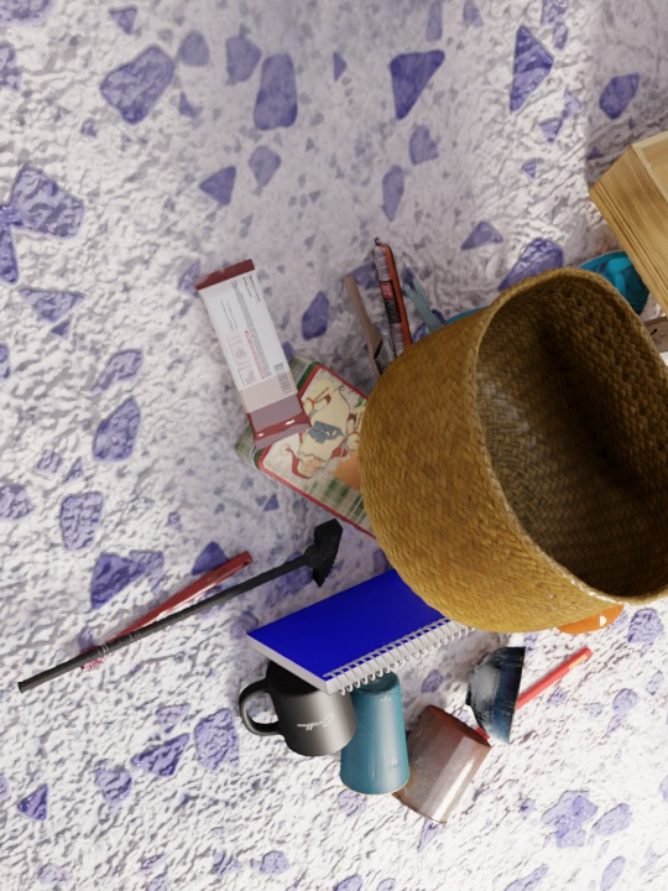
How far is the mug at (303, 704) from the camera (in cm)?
115.9
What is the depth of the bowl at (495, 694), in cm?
132.1
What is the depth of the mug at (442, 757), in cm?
131.5
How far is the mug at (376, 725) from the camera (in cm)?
123.5
